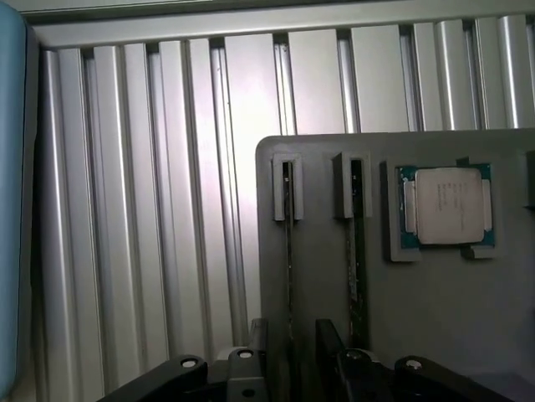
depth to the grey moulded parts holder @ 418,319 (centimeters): 19.2
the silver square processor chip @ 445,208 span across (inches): 1.5
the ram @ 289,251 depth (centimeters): 18.7
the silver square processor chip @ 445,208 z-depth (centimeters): 18.0
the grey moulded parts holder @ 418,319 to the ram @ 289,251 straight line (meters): 0.086
